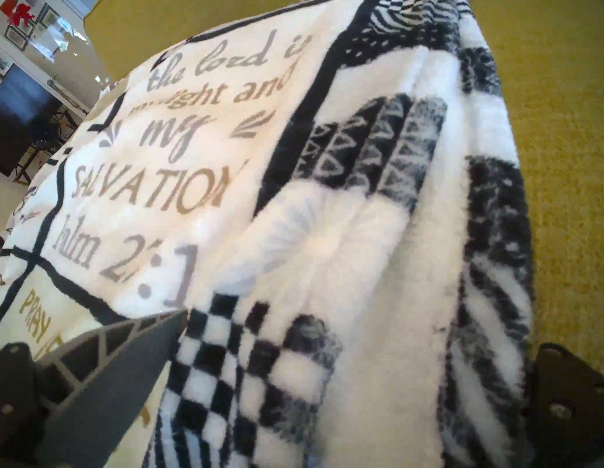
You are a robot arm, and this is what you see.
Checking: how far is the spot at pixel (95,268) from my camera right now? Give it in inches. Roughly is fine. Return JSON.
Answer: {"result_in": 7}
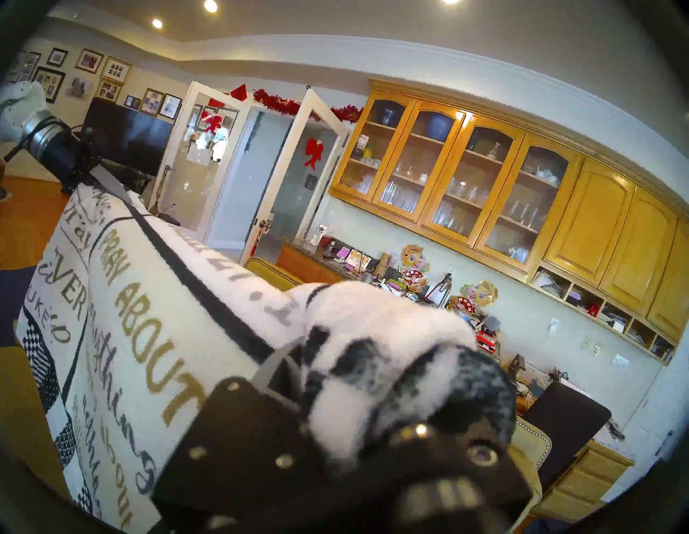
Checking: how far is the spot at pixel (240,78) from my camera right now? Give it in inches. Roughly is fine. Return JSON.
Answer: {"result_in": 128}
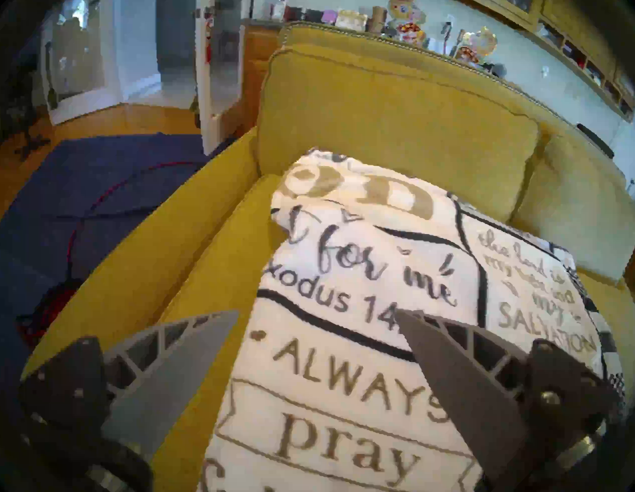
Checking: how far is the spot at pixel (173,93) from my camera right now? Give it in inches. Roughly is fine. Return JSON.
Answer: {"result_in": 94}
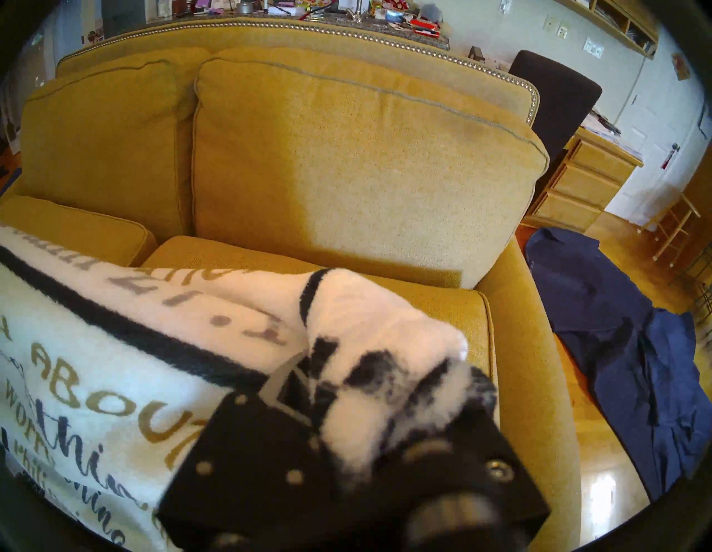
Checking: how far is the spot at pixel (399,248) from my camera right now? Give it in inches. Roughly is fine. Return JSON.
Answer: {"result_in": 18}
